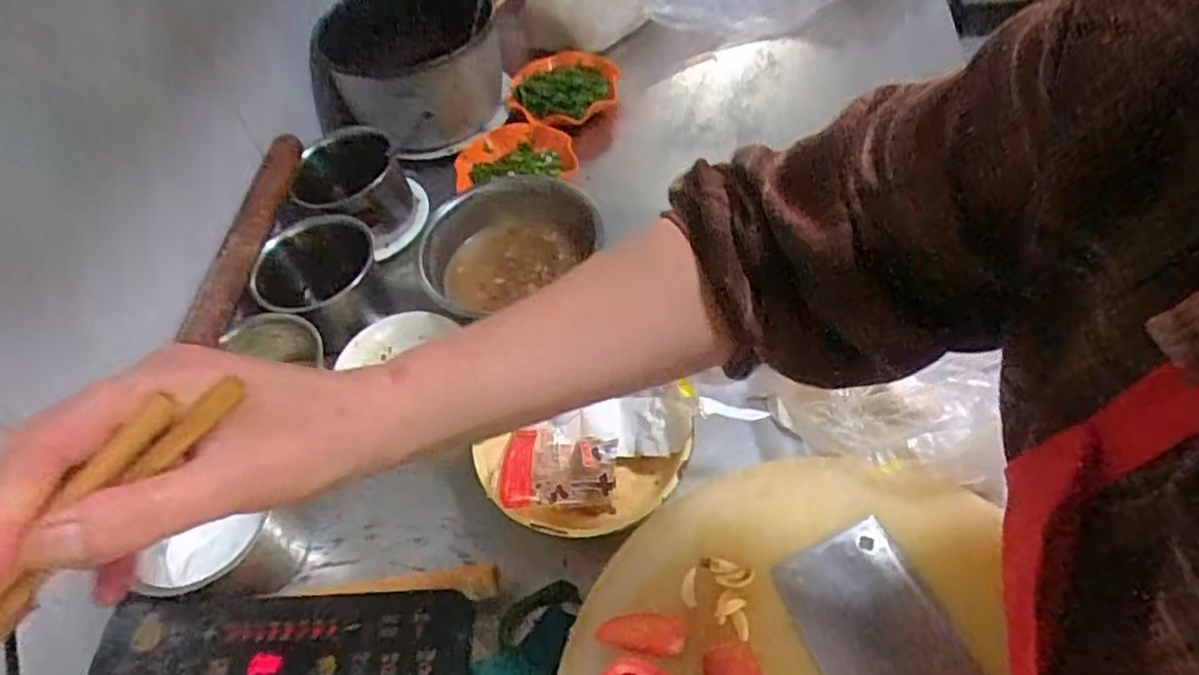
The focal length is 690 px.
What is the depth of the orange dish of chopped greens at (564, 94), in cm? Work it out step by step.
Edges: (511, 89), (618, 89)
True span ≈ 14.8 cm
Span in pixels = 618 − 511 = 107 px
Distance = focal length × true span / span in pixels = 690 × 14.8 / 107 = 95.4 cm
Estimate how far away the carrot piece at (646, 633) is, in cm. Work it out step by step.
Edges: (598, 628), (685, 642)
True span ≈ 6.4 cm
Span in pixels = √((685 − 598)² + (642 − 628)²) = 88 px
Distance = focal length × true span / span in pixels = 690 × 6.4 / 88 = 50.2 cm
